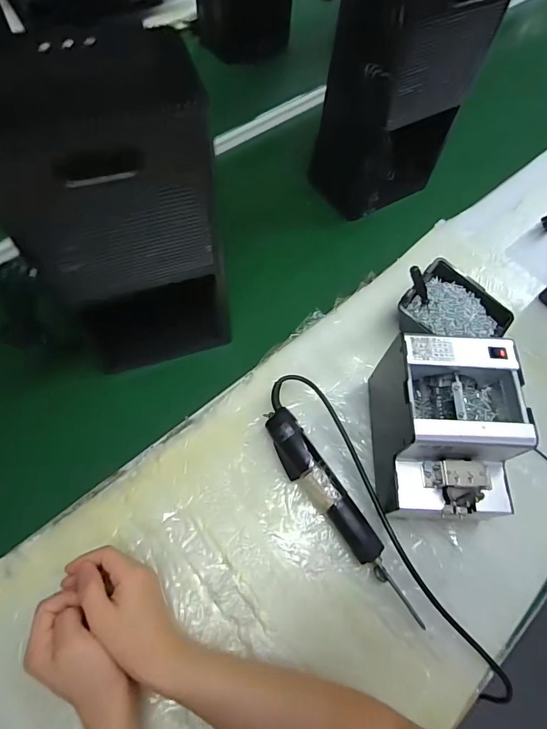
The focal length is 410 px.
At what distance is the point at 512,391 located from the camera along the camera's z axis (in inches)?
17.42

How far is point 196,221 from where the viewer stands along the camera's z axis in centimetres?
42.8

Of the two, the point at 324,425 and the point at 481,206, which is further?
the point at 481,206

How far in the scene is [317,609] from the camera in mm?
457

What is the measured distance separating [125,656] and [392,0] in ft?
2.401

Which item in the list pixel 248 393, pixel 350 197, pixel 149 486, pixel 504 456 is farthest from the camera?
pixel 350 197

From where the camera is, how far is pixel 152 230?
0.423m

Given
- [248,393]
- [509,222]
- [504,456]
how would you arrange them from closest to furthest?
[504,456] → [248,393] → [509,222]

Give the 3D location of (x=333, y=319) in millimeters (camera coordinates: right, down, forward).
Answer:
(91, -68, 621)

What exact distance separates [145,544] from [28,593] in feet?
0.423

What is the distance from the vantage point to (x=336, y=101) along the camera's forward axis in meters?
0.624

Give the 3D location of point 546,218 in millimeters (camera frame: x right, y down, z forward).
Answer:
(489, -261, 740)

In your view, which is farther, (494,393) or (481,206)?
(481,206)

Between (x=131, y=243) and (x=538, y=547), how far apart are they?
581mm

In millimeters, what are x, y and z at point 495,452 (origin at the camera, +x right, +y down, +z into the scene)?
(241, 96, 447)

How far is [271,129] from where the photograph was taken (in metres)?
0.883

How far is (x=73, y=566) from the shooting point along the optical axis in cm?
41.3

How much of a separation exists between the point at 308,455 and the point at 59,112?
1.370 feet

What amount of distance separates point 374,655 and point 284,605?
105mm

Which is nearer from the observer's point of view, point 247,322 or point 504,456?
point 504,456

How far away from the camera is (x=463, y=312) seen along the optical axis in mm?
582

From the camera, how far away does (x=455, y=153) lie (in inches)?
32.77

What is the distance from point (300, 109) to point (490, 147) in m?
0.398
